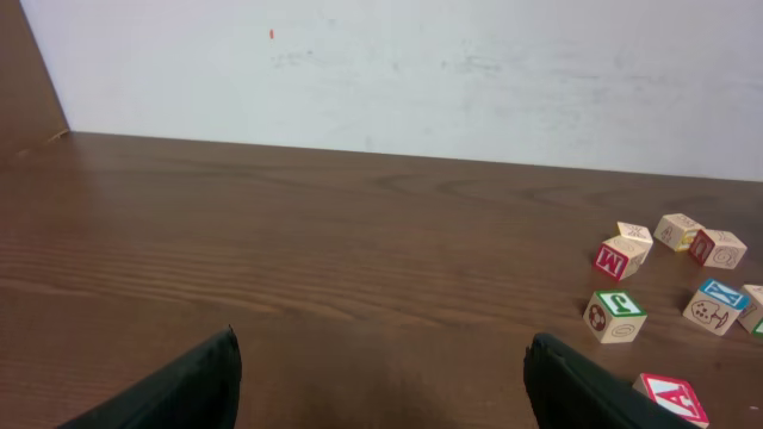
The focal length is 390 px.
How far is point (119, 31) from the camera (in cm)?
54.3
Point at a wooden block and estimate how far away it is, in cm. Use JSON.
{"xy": [613, 316], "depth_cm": 29.4}
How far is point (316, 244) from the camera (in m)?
0.401
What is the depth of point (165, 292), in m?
0.332
